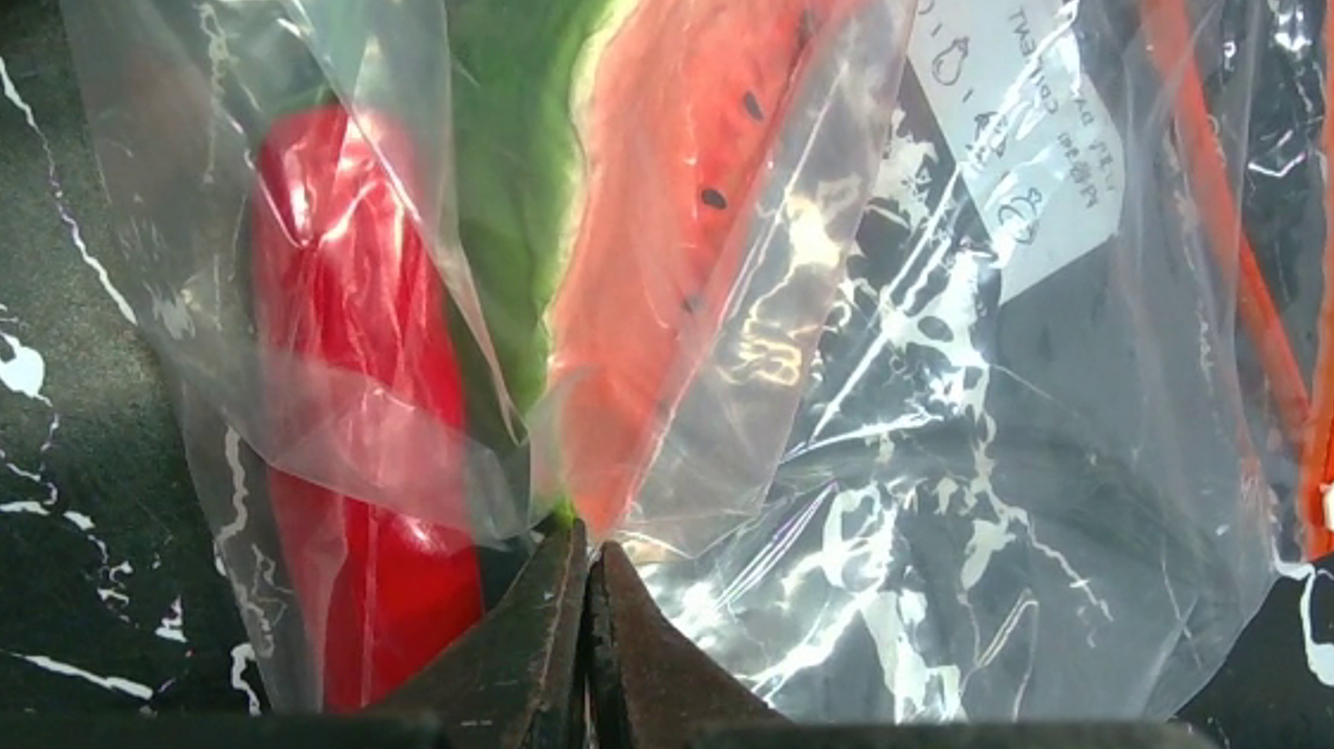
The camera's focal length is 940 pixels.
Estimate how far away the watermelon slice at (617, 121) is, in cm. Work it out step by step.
True size ≈ 6.3 cm
Edges: (453, 33), (753, 194)
Size in pixels = √((753 - 453)² + (194 - 33)²) = 340 px
Depth = focal length · true size / size in pixels = 940 · 6.3 / 340 = 17.4 cm
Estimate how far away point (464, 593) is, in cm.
14.7
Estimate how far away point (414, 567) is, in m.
0.144
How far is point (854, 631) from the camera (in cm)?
19.1
